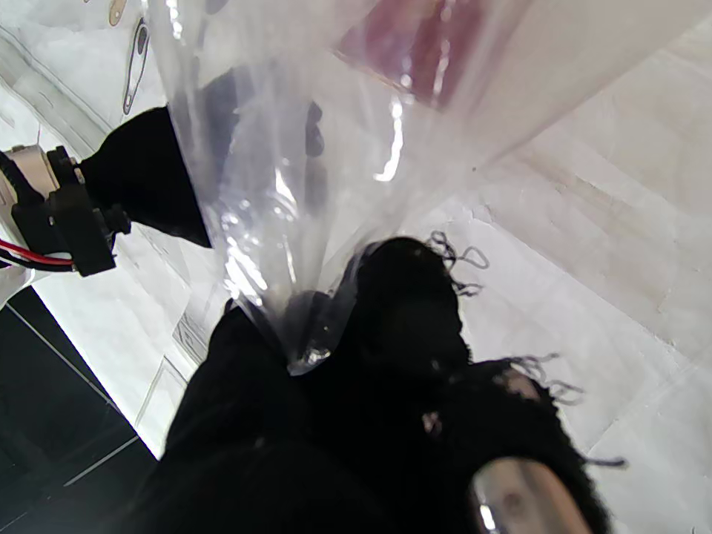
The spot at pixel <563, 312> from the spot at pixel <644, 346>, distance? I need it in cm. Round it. 7 cm.
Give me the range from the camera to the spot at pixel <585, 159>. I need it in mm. 369 mm.
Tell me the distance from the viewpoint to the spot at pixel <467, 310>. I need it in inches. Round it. 17 in.
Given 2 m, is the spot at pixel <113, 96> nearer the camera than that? Yes.
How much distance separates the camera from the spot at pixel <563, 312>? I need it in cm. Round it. 39 cm.
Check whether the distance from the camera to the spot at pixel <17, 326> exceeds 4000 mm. No.
